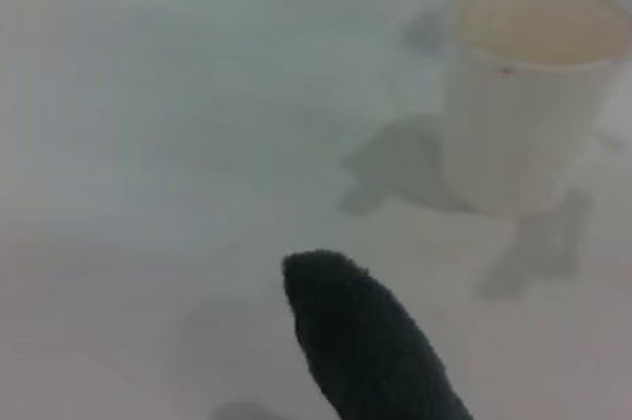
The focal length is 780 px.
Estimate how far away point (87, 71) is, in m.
0.432
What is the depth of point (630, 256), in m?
0.317
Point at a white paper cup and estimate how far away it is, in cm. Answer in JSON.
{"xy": [539, 44], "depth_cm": 33.2}
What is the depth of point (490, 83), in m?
0.295
